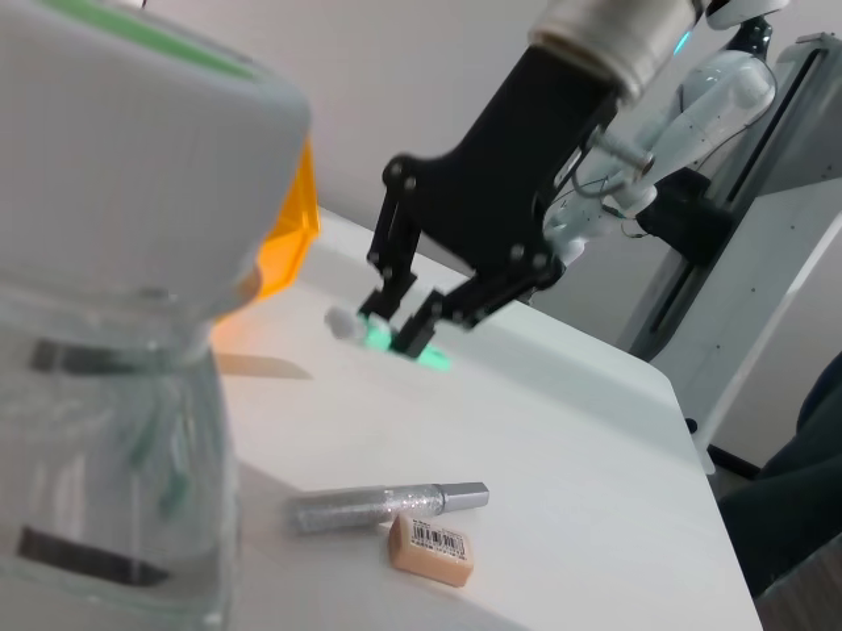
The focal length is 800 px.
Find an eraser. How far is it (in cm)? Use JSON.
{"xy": [428, 551], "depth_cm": 31.4}
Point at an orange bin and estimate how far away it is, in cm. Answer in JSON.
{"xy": [284, 249], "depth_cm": 43.6}
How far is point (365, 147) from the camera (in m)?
0.790
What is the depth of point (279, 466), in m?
0.346
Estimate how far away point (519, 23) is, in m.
0.735
